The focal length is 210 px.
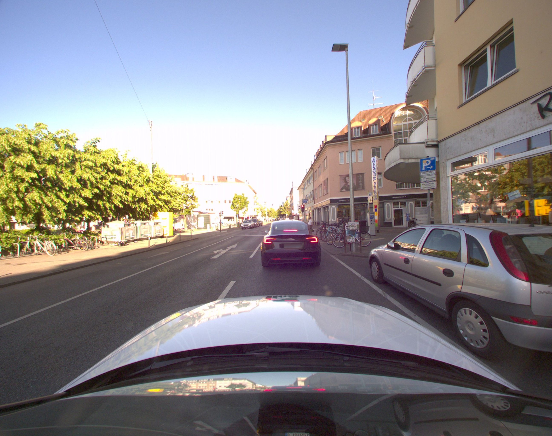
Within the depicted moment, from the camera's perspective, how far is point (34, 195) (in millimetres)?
9780

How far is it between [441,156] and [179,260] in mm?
11317

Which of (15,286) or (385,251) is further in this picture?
(15,286)

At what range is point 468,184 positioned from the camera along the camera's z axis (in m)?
8.22

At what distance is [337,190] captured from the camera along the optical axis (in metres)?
27.0

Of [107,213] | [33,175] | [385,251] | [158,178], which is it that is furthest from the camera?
[158,178]

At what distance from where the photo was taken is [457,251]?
2588 millimetres

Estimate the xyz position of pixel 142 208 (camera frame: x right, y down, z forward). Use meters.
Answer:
(-11.39, -0.68, 17.16)

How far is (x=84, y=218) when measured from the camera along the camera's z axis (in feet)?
43.0

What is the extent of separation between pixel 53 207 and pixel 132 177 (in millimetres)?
5929

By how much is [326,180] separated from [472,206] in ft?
70.4

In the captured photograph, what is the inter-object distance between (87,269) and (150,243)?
832cm

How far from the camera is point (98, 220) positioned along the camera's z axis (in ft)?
46.8

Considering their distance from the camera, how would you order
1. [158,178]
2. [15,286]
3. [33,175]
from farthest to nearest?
[158,178] > [33,175] > [15,286]

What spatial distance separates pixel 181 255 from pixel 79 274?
11.2 feet

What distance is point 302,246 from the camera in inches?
228

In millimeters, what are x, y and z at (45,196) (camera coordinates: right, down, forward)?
(-12213, -1051, 10748)

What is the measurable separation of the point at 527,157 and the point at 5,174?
1996 centimetres

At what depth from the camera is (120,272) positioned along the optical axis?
656cm

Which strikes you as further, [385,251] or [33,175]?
[33,175]

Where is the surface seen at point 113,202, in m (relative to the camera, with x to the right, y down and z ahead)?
(-11.91, -1.00, 14.78)

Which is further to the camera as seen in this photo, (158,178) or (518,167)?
(158,178)

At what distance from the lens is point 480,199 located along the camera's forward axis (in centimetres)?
818
